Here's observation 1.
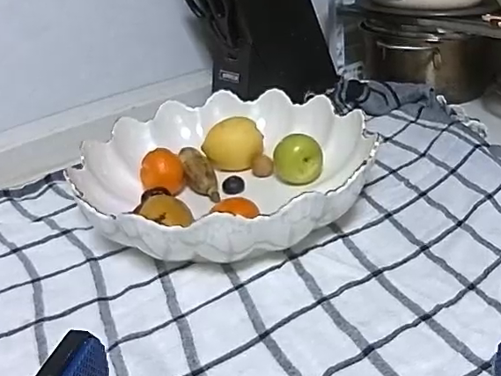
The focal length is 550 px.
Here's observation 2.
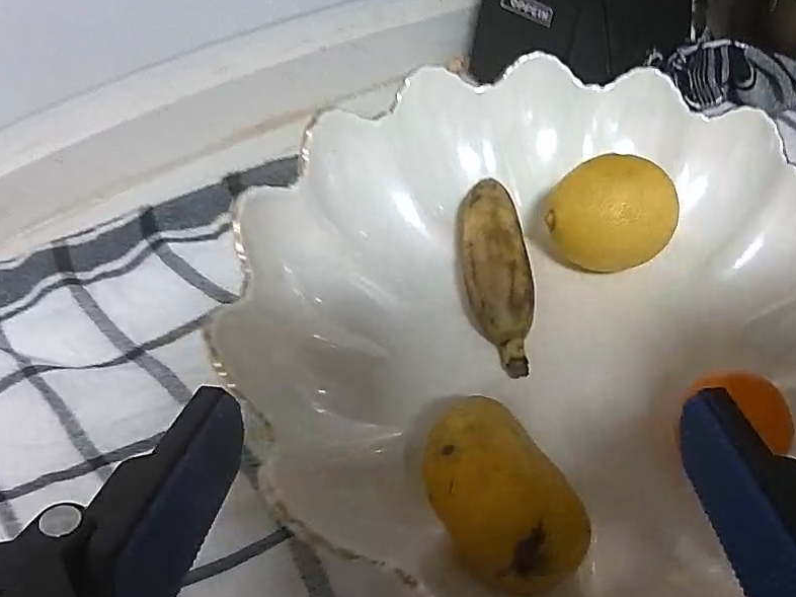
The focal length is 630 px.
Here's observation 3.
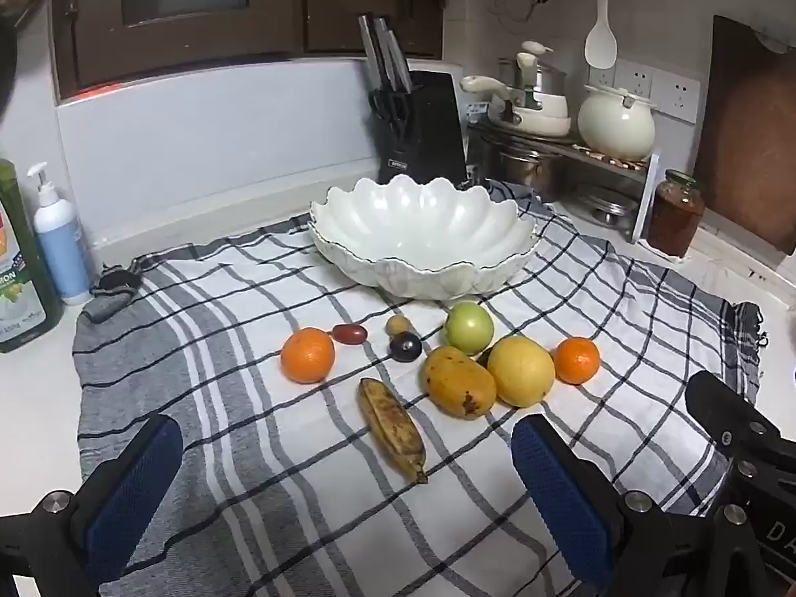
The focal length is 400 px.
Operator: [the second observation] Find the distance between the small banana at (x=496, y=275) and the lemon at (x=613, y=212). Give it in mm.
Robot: 60 mm.
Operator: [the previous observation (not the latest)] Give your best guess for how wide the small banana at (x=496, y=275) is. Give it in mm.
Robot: 31 mm.
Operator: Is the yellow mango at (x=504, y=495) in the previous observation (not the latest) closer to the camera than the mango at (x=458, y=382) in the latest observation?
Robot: Yep.
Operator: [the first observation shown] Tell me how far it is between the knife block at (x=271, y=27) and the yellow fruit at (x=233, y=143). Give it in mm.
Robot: 185 mm.
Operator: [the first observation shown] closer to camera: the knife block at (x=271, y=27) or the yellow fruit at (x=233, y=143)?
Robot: The yellow fruit.
